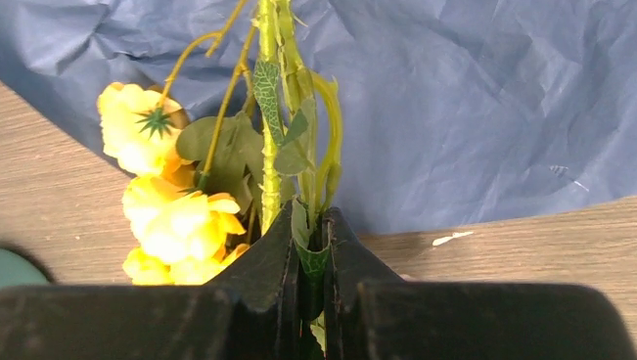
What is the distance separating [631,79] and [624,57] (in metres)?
0.01

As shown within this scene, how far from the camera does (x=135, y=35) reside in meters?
0.26

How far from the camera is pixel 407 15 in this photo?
0.21 meters

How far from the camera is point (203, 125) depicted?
24.8 cm

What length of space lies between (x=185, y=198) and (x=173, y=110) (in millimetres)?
57

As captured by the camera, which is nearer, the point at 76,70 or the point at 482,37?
the point at 482,37

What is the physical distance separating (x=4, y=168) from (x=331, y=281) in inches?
15.21

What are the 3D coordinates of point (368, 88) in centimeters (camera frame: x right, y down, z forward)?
(2.8, -5.2, 24.0)

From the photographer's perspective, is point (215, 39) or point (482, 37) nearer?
point (482, 37)

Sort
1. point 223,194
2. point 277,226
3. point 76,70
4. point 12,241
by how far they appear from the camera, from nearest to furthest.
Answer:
point 277,226, point 223,194, point 76,70, point 12,241

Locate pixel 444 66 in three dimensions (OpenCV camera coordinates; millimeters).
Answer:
(66, -60, 219)

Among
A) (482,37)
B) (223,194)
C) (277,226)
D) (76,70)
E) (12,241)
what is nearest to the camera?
(277,226)

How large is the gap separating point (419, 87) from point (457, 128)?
0.03 metres

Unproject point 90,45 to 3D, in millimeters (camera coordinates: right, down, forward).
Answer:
(-145, -86, 266)

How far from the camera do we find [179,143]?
0.25 metres

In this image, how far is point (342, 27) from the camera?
225 millimetres

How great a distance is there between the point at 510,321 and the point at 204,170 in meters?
0.24

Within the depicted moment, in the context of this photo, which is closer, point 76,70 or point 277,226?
point 277,226

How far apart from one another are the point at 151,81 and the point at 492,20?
0.20m

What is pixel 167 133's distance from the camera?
256mm

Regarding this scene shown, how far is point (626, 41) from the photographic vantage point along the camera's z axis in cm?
18.2

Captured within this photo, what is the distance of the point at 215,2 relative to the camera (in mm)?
238

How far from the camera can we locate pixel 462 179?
234mm
